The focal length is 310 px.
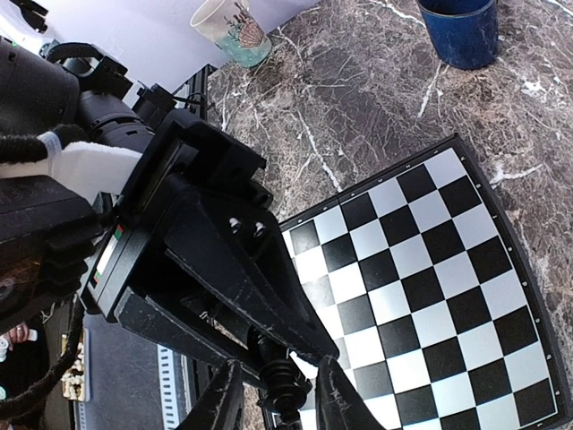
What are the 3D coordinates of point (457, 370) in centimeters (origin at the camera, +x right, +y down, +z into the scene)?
(14.3, 12.3, 19.5)

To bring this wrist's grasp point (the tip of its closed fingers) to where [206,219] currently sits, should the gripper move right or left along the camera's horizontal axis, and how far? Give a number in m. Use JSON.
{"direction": "left", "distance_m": 0.024}

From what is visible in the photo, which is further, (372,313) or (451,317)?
(372,313)

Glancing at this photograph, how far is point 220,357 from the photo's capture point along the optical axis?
0.102m

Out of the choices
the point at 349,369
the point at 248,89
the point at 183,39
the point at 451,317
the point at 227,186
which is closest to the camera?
the point at 227,186

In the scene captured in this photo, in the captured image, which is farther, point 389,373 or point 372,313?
point 372,313

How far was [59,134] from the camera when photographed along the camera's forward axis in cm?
7.4

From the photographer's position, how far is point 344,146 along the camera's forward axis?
35.2 centimetres

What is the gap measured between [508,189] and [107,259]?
30.9 centimetres

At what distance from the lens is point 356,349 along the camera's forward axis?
25.0 centimetres

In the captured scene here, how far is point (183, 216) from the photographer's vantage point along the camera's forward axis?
3.84 inches

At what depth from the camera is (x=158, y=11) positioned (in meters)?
0.519

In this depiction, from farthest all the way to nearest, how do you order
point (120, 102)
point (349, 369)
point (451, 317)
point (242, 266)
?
point (349, 369)
point (451, 317)
point (120, 102)
point (242, 266)

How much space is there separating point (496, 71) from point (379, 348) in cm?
32.3

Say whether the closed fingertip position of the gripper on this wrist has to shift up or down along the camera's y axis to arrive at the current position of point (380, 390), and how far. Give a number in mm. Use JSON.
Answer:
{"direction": "down", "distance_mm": 97}

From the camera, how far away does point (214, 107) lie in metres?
0.554

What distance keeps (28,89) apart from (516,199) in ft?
1.153

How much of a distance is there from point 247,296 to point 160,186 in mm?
48

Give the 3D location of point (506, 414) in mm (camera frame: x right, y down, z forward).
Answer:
(177, 153, 157)

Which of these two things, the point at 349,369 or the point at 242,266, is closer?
the point at 242,266

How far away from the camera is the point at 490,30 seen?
22.7 centimetres

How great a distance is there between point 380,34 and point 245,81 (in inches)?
10.11

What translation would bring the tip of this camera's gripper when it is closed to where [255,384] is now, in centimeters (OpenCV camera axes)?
(-0.9, 1.1, 0.9)

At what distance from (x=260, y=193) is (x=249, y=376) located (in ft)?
0.260

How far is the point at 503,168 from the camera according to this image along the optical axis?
23.6 centimetres

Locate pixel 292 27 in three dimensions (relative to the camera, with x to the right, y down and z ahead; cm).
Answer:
(2.7, -35.9, 50.9)

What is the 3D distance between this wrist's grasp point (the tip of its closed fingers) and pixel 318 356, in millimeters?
16
